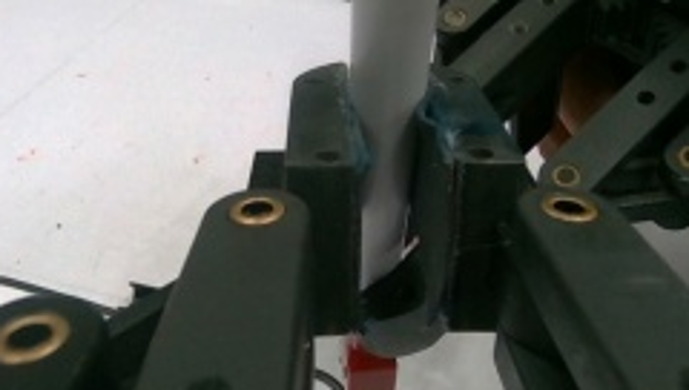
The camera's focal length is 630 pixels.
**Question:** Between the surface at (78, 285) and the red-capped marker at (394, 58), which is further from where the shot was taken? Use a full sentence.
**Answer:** Between the surface at (78, 285) and the red-capped marker at (394, 58), the one that lies farther from the camera is the surface at (78, 285).

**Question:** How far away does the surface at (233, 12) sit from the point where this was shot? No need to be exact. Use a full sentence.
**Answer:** The z-distance from the camera to the surface at (233, 12) is 421 millimeters.

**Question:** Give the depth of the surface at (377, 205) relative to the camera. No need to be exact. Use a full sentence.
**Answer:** In camera coordinates, the surface at (377, 205) has a depth of 107 millimeters.

